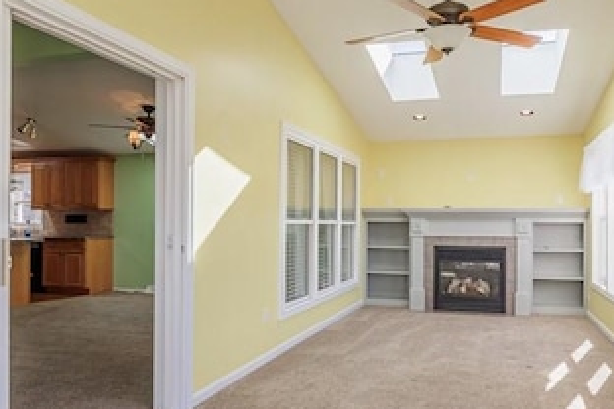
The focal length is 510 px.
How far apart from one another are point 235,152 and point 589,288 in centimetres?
505

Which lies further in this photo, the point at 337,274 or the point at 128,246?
the point at 128,246

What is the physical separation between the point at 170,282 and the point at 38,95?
4379 millimetres

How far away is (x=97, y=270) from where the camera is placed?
8.93 metres

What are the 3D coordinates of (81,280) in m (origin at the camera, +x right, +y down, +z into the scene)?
(-3.67, 1.28, 8.87)

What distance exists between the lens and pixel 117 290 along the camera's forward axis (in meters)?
9.10

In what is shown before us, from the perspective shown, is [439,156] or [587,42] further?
[439,156]

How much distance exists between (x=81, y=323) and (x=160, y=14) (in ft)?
13.9

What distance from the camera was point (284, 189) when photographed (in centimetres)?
478

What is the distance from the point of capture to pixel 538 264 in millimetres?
6828

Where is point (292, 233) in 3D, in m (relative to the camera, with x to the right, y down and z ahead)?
(-0.12, 0.29, 5.13)

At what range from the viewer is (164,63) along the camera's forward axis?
123 inches

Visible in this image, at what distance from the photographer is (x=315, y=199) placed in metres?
5.66

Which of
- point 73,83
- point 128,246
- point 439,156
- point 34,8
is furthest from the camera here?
point 128,246

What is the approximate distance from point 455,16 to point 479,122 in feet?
12.0

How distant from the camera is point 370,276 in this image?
756 centimetres

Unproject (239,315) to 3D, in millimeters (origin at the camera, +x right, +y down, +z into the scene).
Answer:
(-495, 855, 3950)

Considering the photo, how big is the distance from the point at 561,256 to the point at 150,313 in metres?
5.53

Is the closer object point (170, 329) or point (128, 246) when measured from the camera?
point (170, 329)

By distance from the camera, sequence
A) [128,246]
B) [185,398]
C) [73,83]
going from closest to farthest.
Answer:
[185,398] < [73,83] < [128,246]

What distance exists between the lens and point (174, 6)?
3283 mm

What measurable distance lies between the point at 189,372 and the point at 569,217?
213 inches

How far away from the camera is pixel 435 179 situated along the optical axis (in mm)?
7432
